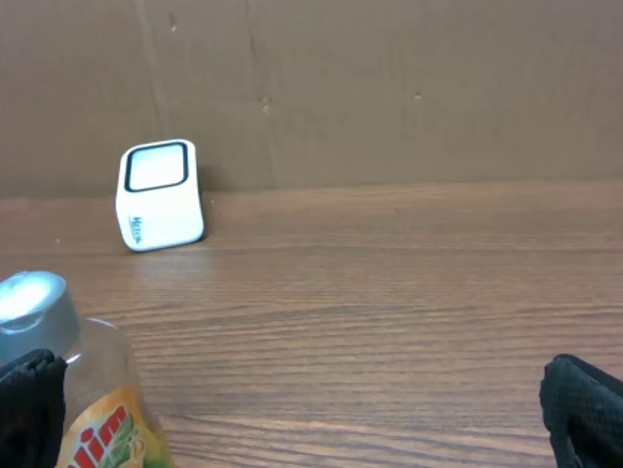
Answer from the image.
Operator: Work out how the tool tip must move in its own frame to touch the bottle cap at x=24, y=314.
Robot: Left: 0.112 m, then down: 0.043 m, then forward: 0.074 m
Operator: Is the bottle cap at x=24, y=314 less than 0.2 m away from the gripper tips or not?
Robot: Yes
